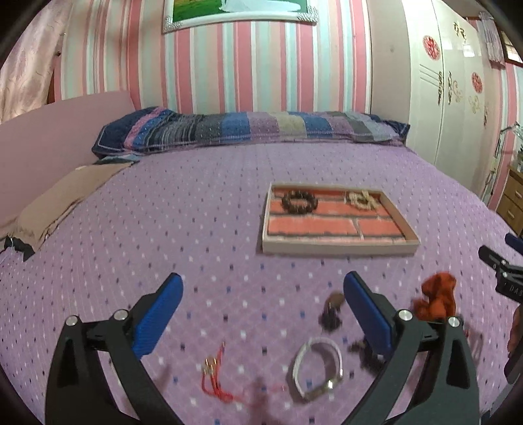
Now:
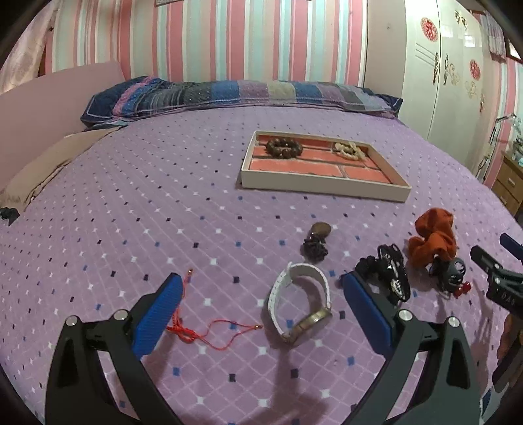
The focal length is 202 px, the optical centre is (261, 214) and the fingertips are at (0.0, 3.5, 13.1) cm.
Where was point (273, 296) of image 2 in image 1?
[296, 366]
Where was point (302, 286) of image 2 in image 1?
[319, 353]
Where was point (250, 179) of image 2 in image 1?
[271, 247]
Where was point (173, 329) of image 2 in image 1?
[214, 392]
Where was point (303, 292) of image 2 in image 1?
[320, 359]
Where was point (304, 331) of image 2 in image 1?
[321, 394]
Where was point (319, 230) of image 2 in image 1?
[335, 301]
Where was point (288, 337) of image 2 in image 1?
[307, 396]
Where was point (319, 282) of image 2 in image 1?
[334, 352]
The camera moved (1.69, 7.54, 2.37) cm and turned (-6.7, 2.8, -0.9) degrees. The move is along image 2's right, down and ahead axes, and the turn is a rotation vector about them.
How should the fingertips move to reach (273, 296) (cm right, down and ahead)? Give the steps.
In image 1: (296, 366)
Lens distortion: too large to triangulate
Estimated depth ≈ 17.4 cm
Right of the camera ≈ 1.1 cm
Down from the camera ≈ 7.4 cm
Offset = (right, down, depth) - fingertips = (1.1, 7.4, 17.4) - (0.0, 3.5, 13.1) = (1.1, 3.9, 4.3) cm
Would closing now pinch that exact spot? no
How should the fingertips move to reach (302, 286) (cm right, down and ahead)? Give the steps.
In image 1: (319, 353)
Lens distortion: too large to triangulate
Estimated depth ≈ 20.1 cm
Right of the camera ≈ 4.3 cm
Down from the camera ≈ 7.6 cm
Offset = (right, down, depth) - fingertips = (4.3, 7.6, 20.1) - (0.0, 3.5, 13.1) = (4.3, 4.1, 7.0) cm
Would closing now pinch that exact spot? no
